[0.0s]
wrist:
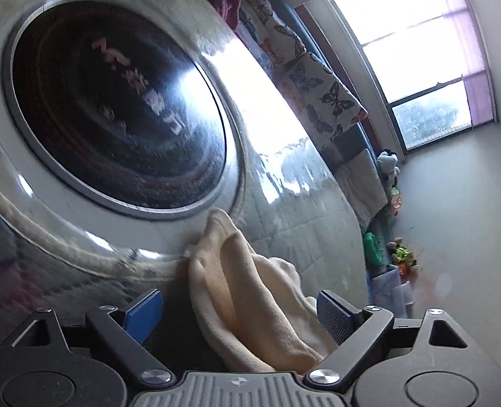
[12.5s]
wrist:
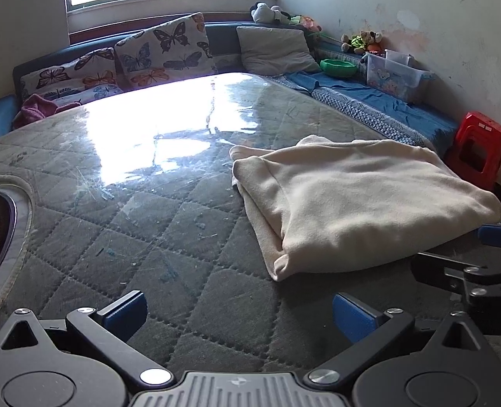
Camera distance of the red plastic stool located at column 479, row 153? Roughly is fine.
About 49 inches.
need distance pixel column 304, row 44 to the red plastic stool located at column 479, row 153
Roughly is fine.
I get 58 inches.
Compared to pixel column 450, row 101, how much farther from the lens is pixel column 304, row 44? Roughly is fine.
By about 19 inches.
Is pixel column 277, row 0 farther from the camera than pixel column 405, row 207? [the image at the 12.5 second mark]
yes
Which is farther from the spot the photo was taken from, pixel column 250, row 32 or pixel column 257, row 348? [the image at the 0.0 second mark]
It's pixel column 250, row 32.
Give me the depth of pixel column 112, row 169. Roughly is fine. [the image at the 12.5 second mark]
It's 11 inches away.
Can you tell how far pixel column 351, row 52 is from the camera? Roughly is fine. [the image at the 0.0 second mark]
Close to 85 inches.
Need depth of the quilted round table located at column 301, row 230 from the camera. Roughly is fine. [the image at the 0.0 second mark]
That's 14 inches.
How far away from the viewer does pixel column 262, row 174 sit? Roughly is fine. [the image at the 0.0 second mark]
13 inches from the camera.
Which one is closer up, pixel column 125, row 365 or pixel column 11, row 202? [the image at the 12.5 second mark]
Pixel column 125, row 365 is the nearer one.
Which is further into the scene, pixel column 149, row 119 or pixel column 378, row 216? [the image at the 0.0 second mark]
Pixel column 378, row 216.
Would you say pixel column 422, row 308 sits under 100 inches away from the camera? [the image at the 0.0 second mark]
yes
